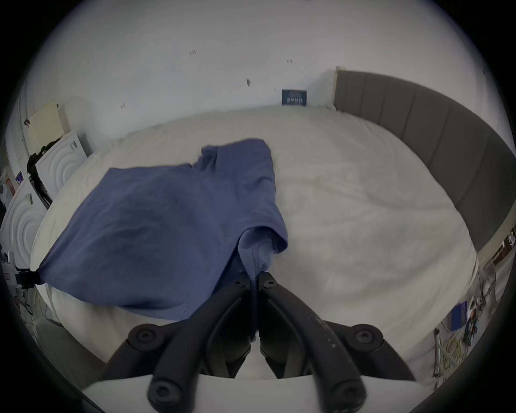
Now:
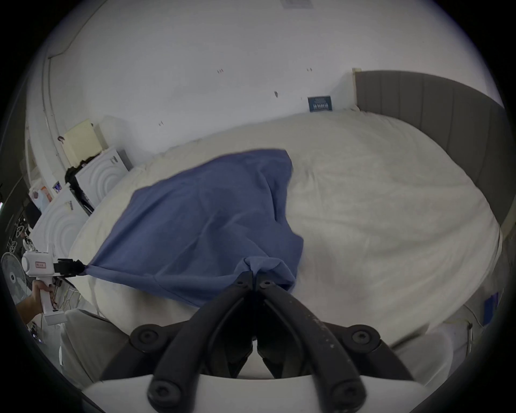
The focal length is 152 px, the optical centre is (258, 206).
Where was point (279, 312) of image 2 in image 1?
on the gripper
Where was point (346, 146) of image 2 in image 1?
[316, 148]
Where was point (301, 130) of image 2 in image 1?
[266, 124]
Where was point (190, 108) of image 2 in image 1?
[155, 90]
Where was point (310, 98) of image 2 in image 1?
[284, 91]
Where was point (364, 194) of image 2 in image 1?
[330, 217]
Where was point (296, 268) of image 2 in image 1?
hidden
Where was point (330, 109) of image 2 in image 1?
[304, 104]
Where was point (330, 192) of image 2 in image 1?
[286, 212]
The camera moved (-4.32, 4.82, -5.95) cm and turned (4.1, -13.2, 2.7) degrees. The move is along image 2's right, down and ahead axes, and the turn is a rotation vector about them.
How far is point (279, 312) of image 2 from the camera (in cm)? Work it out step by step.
In image 1: it moves with the camera, so can't triangulate
Depth by eye ~ 6.3 cm
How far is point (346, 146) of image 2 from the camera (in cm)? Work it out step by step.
In image 1: (316, 148)
Lens distortion: too large to triangulate
Depth by eye ~ 38.8 cm
